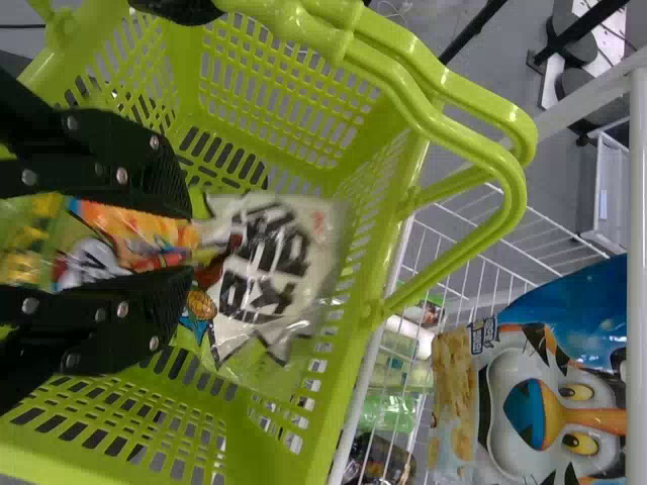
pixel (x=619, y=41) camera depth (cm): 221
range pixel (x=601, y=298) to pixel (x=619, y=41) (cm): 262
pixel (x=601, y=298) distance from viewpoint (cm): 33
